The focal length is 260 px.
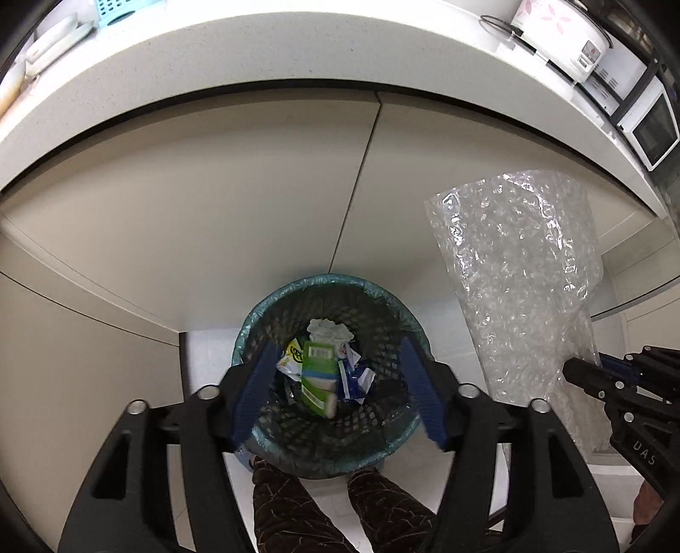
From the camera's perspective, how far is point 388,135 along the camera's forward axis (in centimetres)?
16.6

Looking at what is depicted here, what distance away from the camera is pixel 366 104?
13.8 cm

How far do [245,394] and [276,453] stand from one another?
0.277 meters

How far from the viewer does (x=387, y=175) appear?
209mm

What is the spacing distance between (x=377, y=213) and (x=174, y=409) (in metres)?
0.247

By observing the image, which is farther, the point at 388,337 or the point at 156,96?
the point at 388,337

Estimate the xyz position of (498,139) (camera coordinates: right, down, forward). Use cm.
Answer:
(13.6, -11.8, 16.7)

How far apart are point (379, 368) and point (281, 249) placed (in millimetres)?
305

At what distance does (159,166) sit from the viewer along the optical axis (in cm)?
14.5

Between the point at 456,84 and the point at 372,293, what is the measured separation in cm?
30.1

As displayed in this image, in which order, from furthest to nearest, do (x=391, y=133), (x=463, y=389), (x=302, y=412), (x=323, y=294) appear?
(x=302, y=412) > (x=323, y=294) > (x=391, y=133) > (x=463, y=389)

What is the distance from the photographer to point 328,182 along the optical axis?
0.209 m

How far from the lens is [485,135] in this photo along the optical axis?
0.542ft

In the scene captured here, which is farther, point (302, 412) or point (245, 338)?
point (302, 412)

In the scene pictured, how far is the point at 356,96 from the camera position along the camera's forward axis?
0.134 metres

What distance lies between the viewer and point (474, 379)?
0.864 meters

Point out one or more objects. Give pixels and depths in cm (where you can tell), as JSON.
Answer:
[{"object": "rice cooker", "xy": [560, 33]}, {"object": "green carton", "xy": [316, 378], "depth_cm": 49.6}, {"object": "white counter", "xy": [212, 55]}, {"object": "lined mesh waste bin", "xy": [382, 451]}]

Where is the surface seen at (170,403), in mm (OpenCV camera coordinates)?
(-449, 333, 543)
